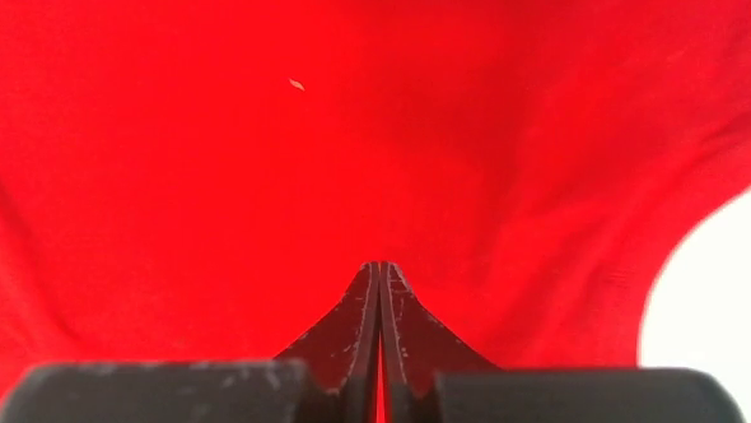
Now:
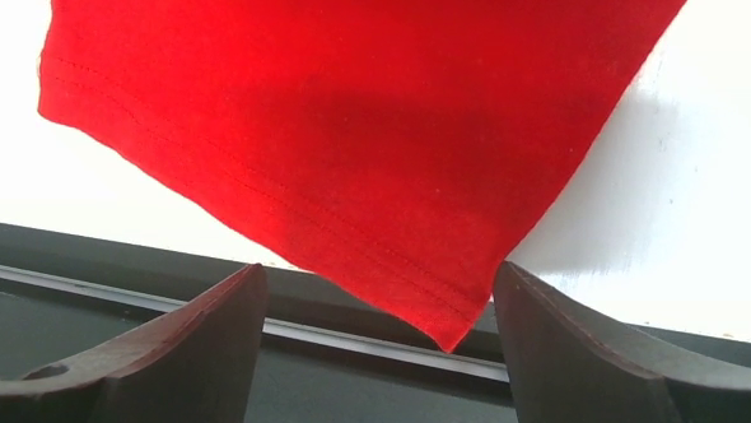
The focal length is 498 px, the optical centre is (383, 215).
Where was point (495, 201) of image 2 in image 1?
out of view
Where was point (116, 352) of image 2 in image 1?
on the gripper
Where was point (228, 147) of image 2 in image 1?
out of view
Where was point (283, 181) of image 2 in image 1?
out of view
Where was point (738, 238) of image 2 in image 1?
out of view
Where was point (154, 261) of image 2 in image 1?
out of view
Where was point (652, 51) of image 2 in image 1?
out of view
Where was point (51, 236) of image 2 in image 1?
out of view
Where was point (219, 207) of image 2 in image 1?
out of view
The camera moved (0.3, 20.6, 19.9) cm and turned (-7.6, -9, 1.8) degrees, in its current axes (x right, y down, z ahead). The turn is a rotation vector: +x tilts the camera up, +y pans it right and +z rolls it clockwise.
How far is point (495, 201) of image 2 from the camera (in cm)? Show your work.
Match in image 1: out of view, so can't triangulate
Depth by eye ~ 14.0 cm
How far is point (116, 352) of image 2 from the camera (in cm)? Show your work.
Match in image 1: it moves with the camera, so can't triangulate
Depth by eye ~ 8.2 cm
